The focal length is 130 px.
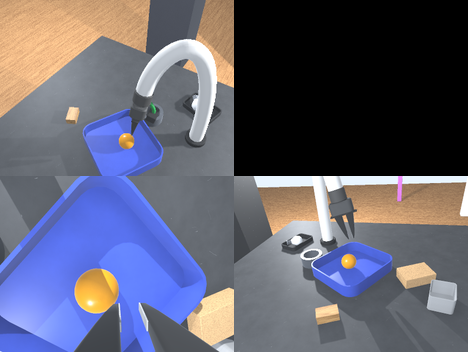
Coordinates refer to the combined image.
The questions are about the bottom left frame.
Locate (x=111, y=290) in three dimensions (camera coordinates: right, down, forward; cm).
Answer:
(-0.7, 3.6, 17.8)

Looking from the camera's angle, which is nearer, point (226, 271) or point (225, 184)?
point (225, 184)

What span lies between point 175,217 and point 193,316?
8.18 inches

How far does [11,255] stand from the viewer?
0.152 m

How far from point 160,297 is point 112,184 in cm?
22.3

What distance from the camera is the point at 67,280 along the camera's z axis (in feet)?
0.725

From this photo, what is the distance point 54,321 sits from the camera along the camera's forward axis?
0.233 m

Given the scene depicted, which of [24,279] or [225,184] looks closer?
[24,279]

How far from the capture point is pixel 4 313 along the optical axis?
0.211 metres

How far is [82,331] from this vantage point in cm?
25.0

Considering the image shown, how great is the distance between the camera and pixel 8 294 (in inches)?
8.08

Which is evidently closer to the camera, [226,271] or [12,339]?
[12,339]

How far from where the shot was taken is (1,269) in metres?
0.153

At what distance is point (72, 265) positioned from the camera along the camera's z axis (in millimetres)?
217

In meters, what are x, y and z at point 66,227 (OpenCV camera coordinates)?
(-0.078, -0.056, 0.202)

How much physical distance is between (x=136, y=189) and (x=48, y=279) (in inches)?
7.40

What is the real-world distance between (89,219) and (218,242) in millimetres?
269
